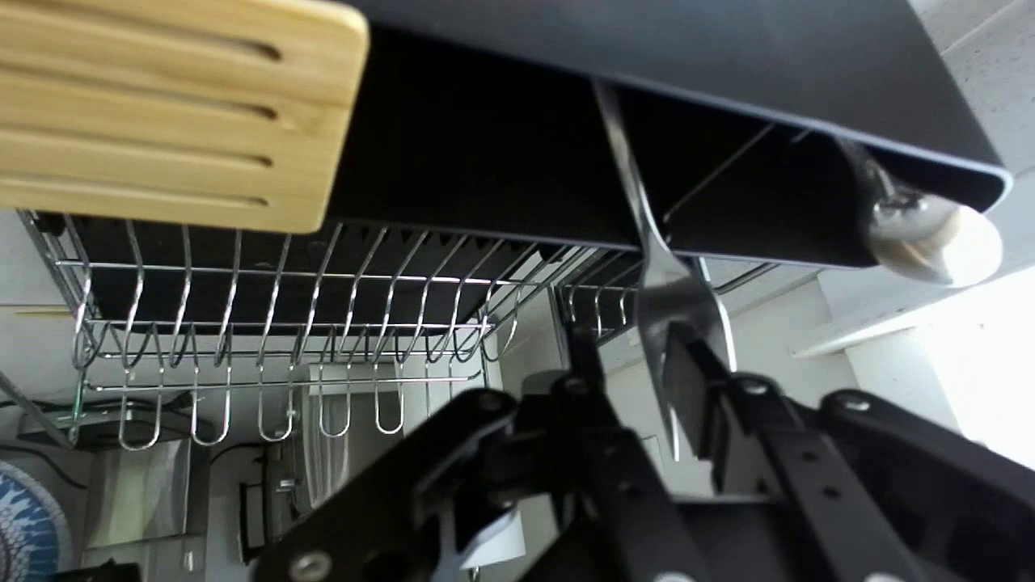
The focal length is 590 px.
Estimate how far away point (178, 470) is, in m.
0.975
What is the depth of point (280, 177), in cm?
11.4
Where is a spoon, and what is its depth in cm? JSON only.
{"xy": [933, 238], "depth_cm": 19.5}
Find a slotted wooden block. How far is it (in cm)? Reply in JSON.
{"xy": [178, 105], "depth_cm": 9.4}
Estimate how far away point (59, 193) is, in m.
0.109
